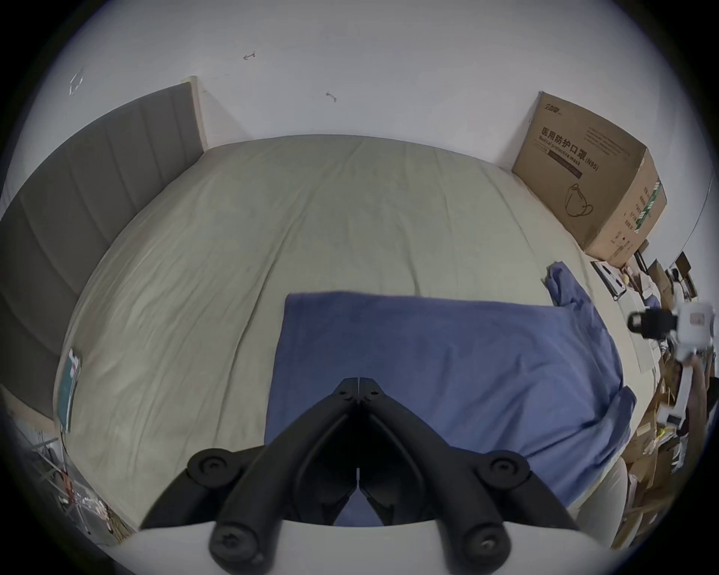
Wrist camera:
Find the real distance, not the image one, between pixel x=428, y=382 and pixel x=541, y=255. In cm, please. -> 42.8 centimetres
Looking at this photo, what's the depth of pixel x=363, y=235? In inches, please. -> 13.2 inches
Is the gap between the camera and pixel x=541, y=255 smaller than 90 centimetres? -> Yes
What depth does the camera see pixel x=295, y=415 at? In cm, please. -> 17.8 centimetres
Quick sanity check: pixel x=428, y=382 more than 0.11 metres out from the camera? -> Yes
